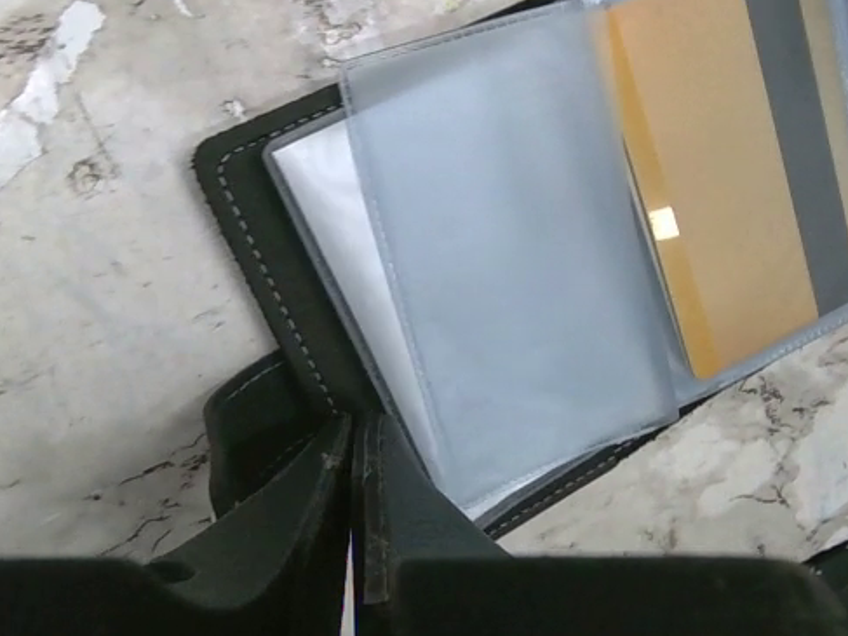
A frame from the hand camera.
Input: Along the approach axis only, how far from the fingertips to the card holder at (x=484, y=257) (inches)?
Output: 1.1
Input: Should the end effector go left or right so it's aligned with the striped card at (x=726, y=169)?
Output: right
Input: Is the card holder at (x=484, y=257) found on the right side of the jaws from the camera's view?
Output: yes
Input: Robot, how far forward along the gripper's pointing direction is the striped card at (x=726, y=169) from your fingertips (inches)?
Output: 2.0
